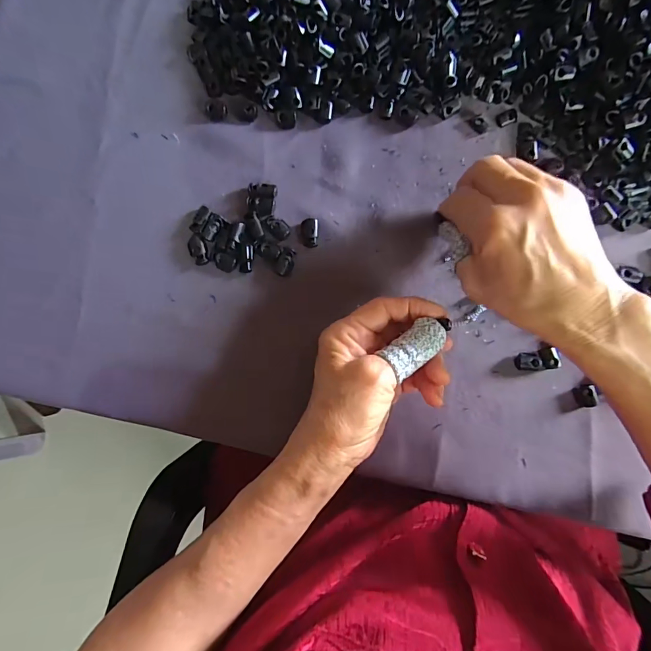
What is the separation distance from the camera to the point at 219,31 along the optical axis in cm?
31.0

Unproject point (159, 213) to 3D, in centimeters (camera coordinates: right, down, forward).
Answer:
(-12.5, -8.5, 31.0)

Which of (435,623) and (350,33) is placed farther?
(350,33)

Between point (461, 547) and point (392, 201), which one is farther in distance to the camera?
point (392, 201)

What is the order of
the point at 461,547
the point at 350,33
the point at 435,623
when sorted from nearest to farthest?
the point at 435,623, the point at 461,547, the point at 350,33

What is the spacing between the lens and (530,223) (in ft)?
0.69

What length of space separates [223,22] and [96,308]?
234mm

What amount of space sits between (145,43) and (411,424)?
36.0 centimetres

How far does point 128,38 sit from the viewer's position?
1.070 feet

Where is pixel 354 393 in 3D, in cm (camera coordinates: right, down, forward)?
(1.6, 3.8, 22.8)

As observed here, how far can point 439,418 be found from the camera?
0.29 m

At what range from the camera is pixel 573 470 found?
0.931ft

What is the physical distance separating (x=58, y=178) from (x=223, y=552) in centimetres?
29.3

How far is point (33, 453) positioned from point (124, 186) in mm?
751

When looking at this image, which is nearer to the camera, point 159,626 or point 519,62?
point 159,626

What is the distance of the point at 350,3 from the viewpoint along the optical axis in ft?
0.97

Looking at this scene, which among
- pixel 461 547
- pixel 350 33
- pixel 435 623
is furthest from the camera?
pixel 350 33

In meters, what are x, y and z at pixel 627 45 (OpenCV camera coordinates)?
(0.204, -0.190, 0.277)

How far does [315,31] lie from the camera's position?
0.29 metres

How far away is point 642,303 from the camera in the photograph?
0.21m

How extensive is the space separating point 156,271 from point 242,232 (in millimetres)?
72

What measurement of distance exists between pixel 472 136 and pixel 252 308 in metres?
0.21

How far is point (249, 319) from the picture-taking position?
11.81 inches
